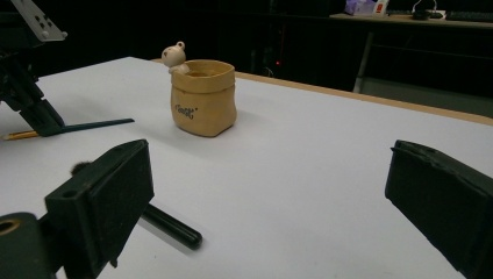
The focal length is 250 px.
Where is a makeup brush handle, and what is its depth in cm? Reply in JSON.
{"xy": [176, 228], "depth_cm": 17.9}
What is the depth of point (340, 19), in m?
1.026
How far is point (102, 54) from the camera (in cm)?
125.3
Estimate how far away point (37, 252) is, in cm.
4.6
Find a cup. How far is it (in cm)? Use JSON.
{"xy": [204, 98], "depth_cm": 28.5}
